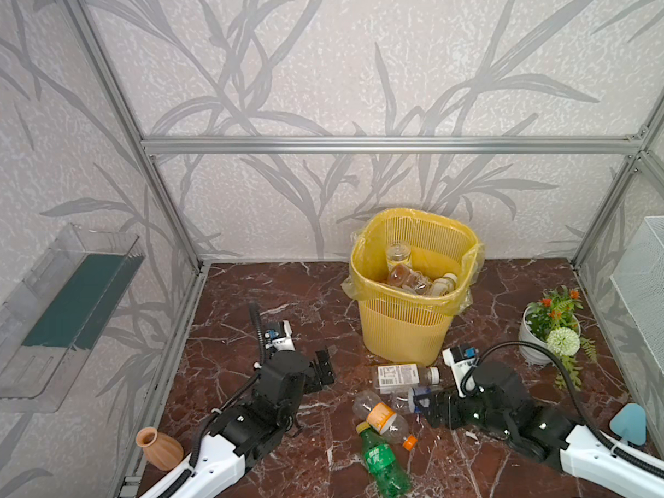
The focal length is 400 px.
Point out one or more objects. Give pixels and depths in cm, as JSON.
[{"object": "orange white milk tea bottle", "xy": [442, 286], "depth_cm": 92.9}, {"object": "green soda bottle", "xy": [394, 485], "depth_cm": 77.3}, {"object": "yellow slatted waste bin", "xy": [401, 324], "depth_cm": 84.3}, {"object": "yellow plastic bin liner", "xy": [423, 256], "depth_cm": 99.9}, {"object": "small terracotta vase", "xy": [158, 446], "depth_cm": 76.8}]
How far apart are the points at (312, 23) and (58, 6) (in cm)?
45.4
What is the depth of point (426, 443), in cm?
88.4
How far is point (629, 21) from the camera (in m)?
0.789
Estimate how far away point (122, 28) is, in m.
0.786
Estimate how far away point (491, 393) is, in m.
0.617
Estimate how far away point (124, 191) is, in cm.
93.5
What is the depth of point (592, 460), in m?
0.525
